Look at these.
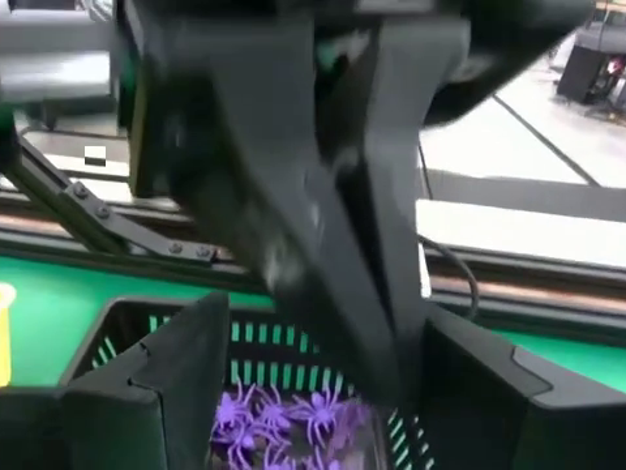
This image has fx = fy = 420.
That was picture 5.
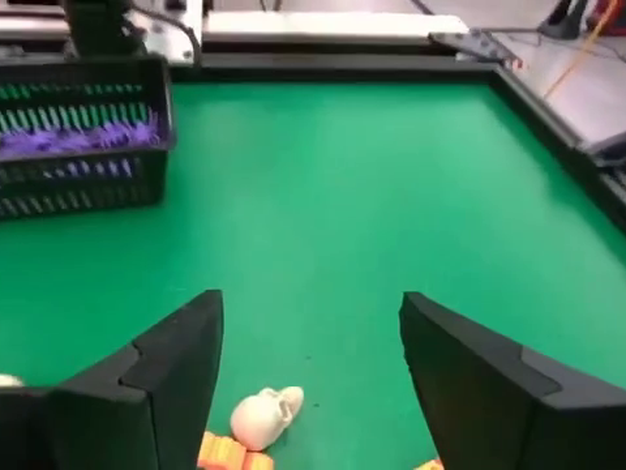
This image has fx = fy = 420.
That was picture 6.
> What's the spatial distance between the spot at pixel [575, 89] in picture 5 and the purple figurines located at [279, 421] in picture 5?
approx 166.0 in
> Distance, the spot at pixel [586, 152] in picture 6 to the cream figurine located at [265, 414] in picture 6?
The distance is about 12.0 in.
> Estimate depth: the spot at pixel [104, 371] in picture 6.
The depth is 2.4 in.
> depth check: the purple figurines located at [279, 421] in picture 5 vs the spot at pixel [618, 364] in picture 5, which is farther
The spot at pixel [618, 364] in picture 5 is the more distant one.
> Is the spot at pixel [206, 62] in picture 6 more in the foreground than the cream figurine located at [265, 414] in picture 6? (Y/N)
N
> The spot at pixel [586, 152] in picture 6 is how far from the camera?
Estimated at 13.0 in.
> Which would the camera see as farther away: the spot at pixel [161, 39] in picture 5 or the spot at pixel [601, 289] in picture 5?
It's the spot at pixel [601, 289] in picture 5.
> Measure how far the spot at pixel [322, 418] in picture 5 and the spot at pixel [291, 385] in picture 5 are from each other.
Somewhere around 0.9 in.
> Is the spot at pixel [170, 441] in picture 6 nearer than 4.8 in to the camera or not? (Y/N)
Y
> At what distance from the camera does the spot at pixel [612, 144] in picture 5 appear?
117.7 in, roughly.
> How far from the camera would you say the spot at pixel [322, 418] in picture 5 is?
I'd say 8.0 in.
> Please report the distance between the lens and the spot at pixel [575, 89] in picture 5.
The depth is 141.9 in.
